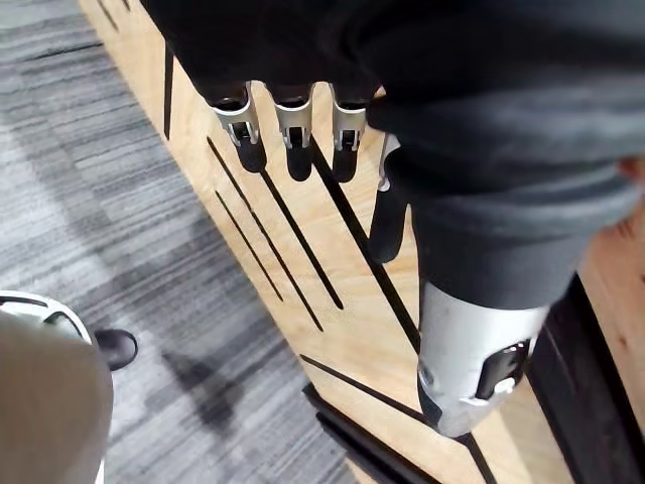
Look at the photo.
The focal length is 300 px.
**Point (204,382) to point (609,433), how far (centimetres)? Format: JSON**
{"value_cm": 71.7}

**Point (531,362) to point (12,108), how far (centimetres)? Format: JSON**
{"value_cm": 95.1}

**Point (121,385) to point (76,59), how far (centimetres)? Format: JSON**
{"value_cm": 71.6}

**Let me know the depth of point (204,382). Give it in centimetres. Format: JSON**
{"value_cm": 70.1}

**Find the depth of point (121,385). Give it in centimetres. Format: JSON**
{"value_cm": 62.2}

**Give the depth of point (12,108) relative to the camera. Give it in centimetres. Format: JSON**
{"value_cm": 61.1}

